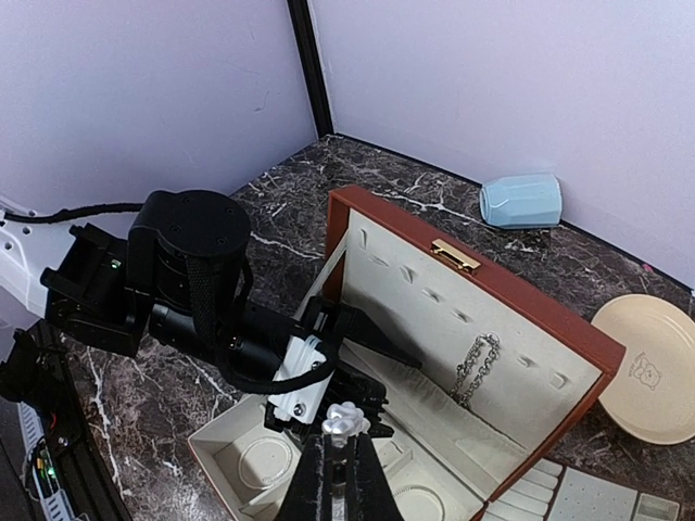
[request] Along the optical axis, what's the offset from the point at 85,493 to the pale blue cup at 521,201? No need to be exact. Spell it out.
[reply] fifteen centimetres
[request] From the camera, how far is the cream plate at 646,369? No need to be exact. Spell it out.
[reply] thirty-two centimetres
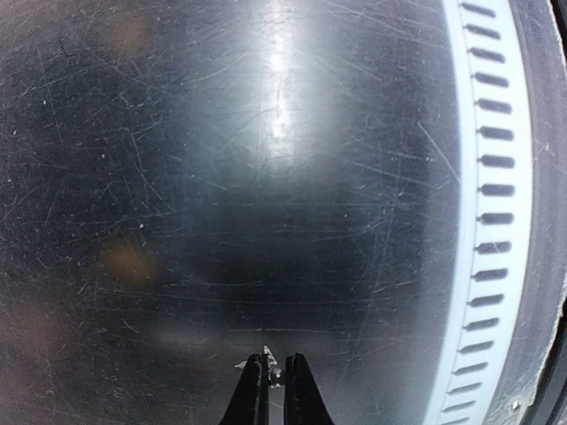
[request] From the camera, how far is the slotted white strip at 492,221? No need to be exact. Spell it out.
[reply] nine centimetres
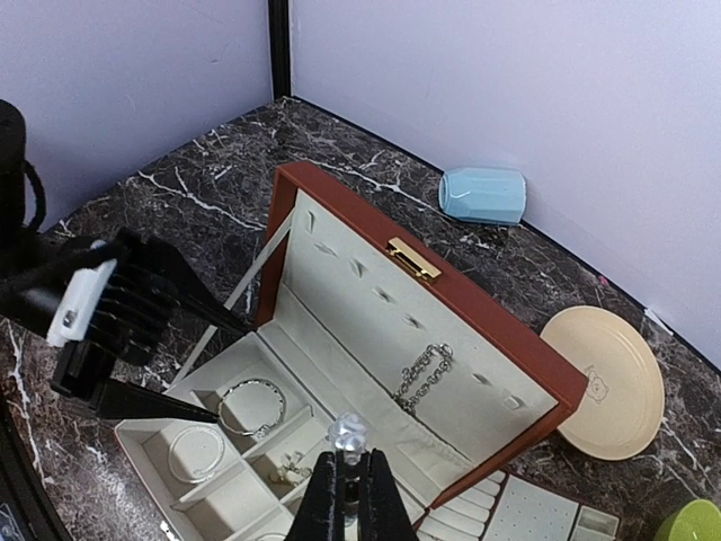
[request] From the camera, how far is the blue cup at 482,195? No need to be exact. Spell it out.
[reply] forty-nine centimetres
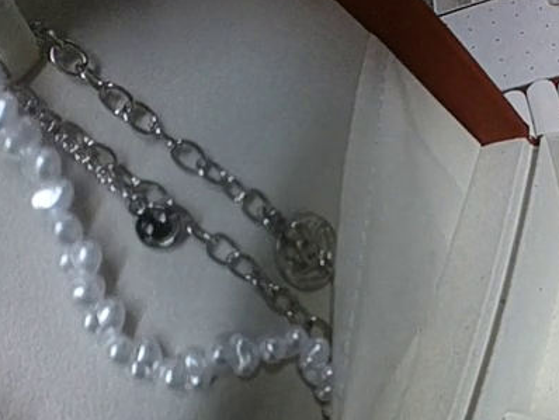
[request] From the camera, how far is the point at 533,33? No need to be exact. Spell it out.
[reply] twenty-two centimetres
